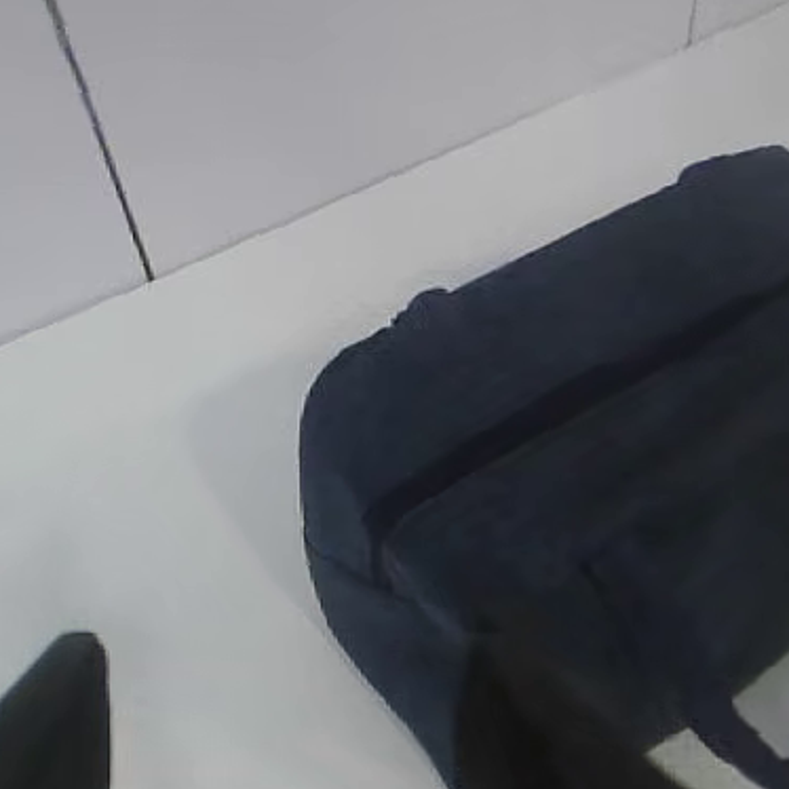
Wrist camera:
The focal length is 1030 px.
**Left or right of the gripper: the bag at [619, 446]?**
right

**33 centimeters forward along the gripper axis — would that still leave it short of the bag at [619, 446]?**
no

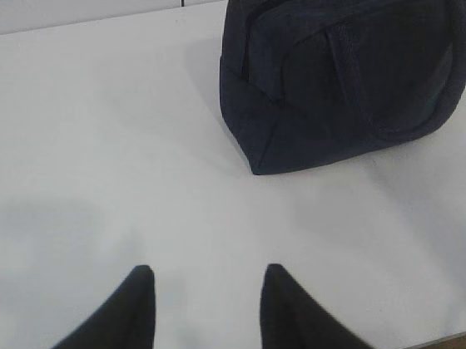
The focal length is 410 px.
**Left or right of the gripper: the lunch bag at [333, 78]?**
right

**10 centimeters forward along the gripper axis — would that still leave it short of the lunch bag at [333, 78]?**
yes

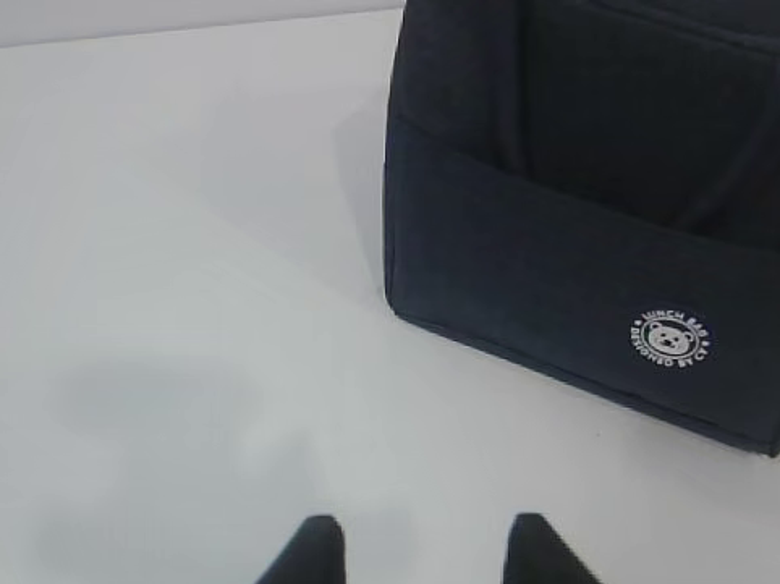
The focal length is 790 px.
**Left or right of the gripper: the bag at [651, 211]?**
right

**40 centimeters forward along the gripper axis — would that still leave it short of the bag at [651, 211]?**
no

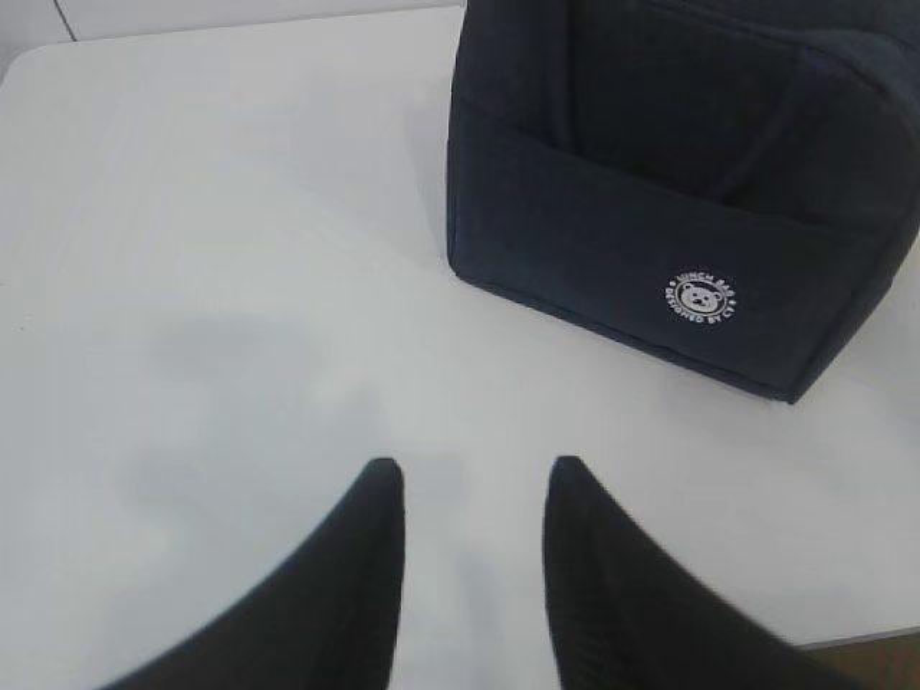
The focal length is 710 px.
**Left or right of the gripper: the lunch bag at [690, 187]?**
right

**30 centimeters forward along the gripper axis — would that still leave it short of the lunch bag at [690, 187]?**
no

